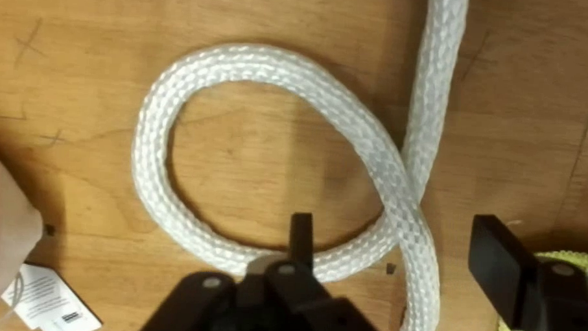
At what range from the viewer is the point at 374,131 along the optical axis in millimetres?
181

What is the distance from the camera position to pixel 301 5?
17.6cm

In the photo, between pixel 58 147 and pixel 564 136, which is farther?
pixel 58 147

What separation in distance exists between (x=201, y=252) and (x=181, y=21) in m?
0.101

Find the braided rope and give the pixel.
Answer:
(367,137)

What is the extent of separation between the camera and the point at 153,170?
202 mm

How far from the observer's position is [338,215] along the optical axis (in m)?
0.209

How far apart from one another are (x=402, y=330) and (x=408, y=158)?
8.9 cm

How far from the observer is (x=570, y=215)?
196 mm

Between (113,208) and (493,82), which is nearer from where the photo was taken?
(493,82)

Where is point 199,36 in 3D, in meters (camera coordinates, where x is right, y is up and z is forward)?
(-0.036, 0.049, 0.184)

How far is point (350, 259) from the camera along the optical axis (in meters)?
0.209

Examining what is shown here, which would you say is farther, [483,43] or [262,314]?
[483,43]

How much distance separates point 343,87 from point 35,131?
0.439 feet

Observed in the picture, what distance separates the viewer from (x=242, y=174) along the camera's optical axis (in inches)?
8.13

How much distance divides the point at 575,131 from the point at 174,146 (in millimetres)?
162

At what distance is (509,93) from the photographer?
0.179 meters

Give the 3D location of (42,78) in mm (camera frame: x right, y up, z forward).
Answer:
(-103, 35, 199)
